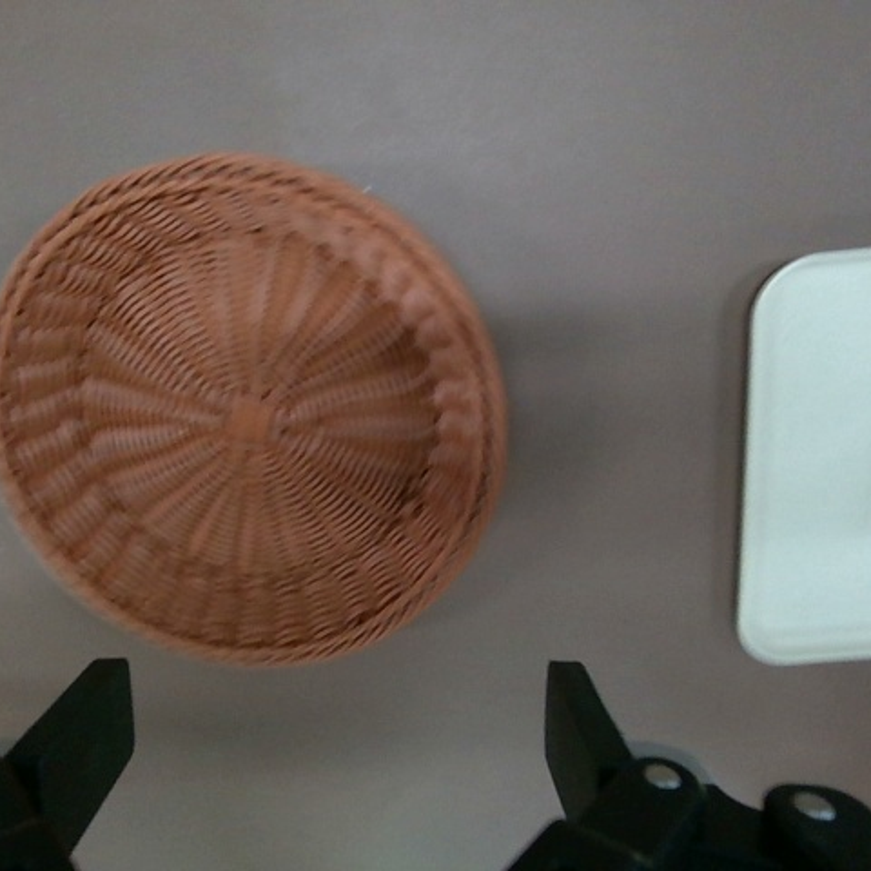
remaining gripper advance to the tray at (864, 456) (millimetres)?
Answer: 271 mm
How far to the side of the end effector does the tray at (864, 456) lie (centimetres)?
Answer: right 30.3 cm
